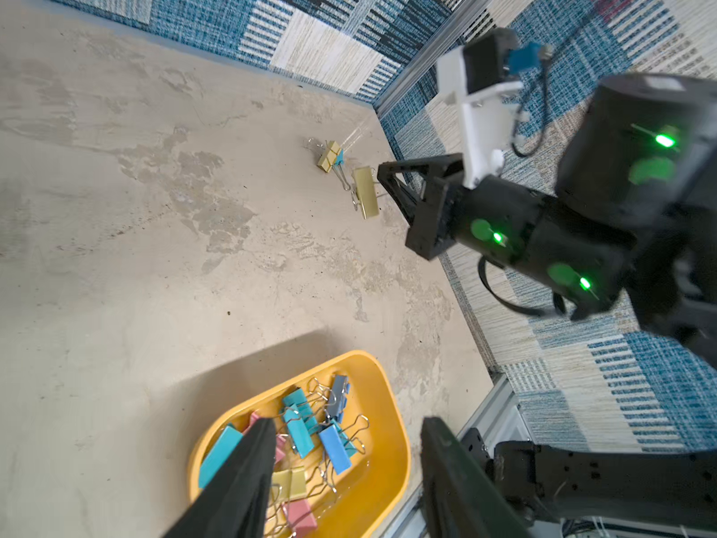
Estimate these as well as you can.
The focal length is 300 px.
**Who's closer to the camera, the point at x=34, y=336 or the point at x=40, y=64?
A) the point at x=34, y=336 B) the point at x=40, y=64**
A

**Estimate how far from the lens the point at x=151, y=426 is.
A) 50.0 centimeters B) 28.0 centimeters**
B

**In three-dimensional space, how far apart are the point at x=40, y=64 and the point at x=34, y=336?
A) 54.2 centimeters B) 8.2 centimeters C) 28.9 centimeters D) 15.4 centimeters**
C

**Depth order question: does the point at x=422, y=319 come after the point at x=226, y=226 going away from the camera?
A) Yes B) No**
A

